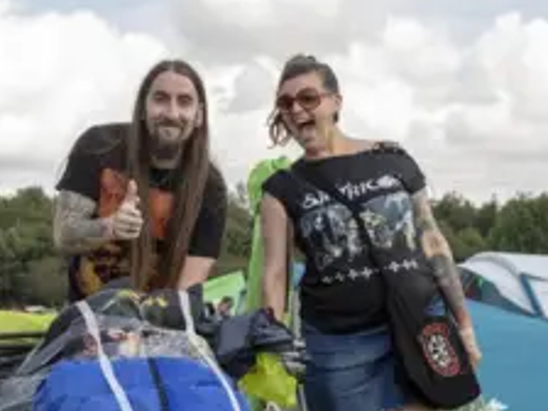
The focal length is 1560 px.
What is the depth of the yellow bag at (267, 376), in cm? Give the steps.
Endpoints: (238, 382), (297, 382)
True size ≈ 16.4 cm
Apparent size = 297 − 238 = 59 px
Depth = focal length × true size ÷ apparent size = 1560 × 16.4 ÷ 59 = 433.6 cm
